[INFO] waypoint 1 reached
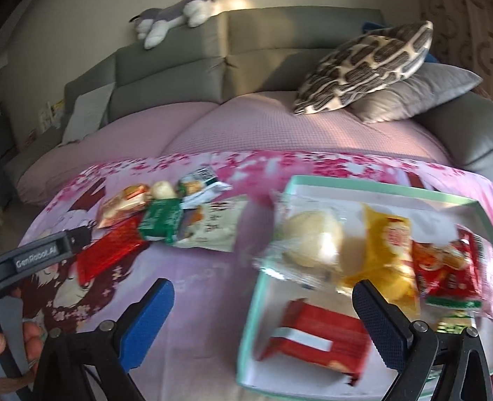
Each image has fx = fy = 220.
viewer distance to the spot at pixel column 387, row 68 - 32.7 cm
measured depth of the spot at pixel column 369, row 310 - 7.7 cm
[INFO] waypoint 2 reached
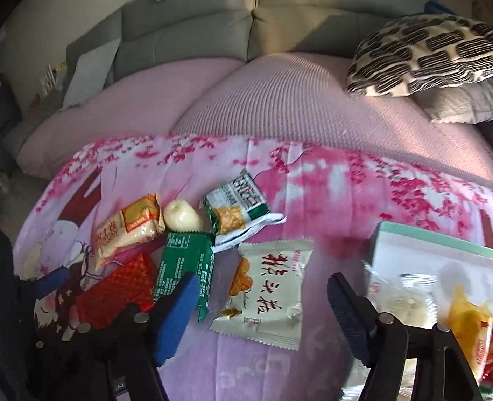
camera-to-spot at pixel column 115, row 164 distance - 30.5 cm
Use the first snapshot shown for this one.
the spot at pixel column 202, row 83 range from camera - 89.5 cm
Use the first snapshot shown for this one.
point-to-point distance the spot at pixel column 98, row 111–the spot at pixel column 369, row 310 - 146.2 cm
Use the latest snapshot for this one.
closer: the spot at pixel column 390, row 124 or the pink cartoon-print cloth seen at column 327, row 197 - the pink cartoon-print cloth seen at column 327, row 197
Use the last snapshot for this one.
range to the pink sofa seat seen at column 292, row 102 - 33.8 cm
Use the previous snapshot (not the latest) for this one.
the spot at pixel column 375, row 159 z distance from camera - 32.0 cm
